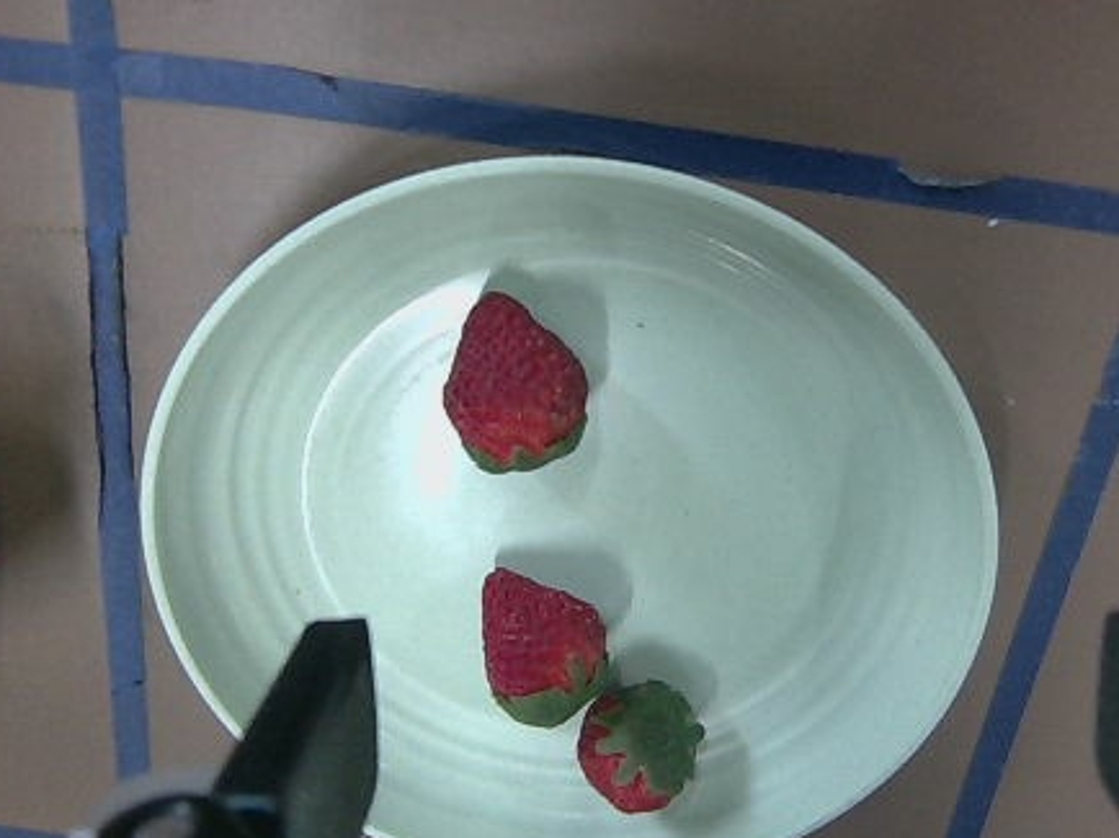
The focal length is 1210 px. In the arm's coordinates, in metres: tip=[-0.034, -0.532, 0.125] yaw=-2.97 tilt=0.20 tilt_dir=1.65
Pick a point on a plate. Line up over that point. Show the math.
Plate: at (772, 516)
Where the gripper would land: (718, 310)
Gap right in the picture ≈ 0.013 m
Gap up in the picture ≈ -0.056 m
Picture right, in the arm's axes = (cos(yaw), sin(yaw)) = (cos(-2.97), sin(-2.97)) = (-0.985, -0.171)
Picture up, in the arm's axes = (-sin(yaw), cos(yaw)) = (0.171, -0.985)
Move = gap right × picture right + gap up × picture up = 0.013 × (-0.985, -0.171) + (-0.056) × (0.171, -0.985) = (-0.022, 0.053) m
Goal = tip + move = (-0.034, -0.532) + (-0.022, 0.053) = (-0.056, -0.479) m
Distance to move = √((-0.022)² + 0.053²) = 0.057 m
Already lined up (within 0.02 m)? 0.057 ≥ 0.02, so no
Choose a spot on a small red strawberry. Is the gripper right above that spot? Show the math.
Small red strawberry: at (640, 730)
Where the gripper would land: (718, 310)
Gap right in the picture ≈ -0.019 m
Gap up in the picture ≈ -0.106 m
Picture right, in the arm's axes = (cos(yaw), sin(yaw)) = (cos(-2.97), sin(-2.97)) = (-0.985, -0.171)
Picture up, in the arm's axes = (-sin(yaw), cos(yaw)) = (0.171, -0.985)
Move = gap right × picture right + gap up × picture up = -0.019 × (-0.985, -0.171) + (-0.106) × (0.171, -0.985) = (0.001, 0.108) m
Goal = tip + move = (-0.034, -0.532) + (0.001, 0.108) = (-0.033, -0.424) m
Distance to move = √(0.001² + 0.108²) = 0.108 m
Lined up (within 0.02 m)? 0.108 ≥ 0.02, so no
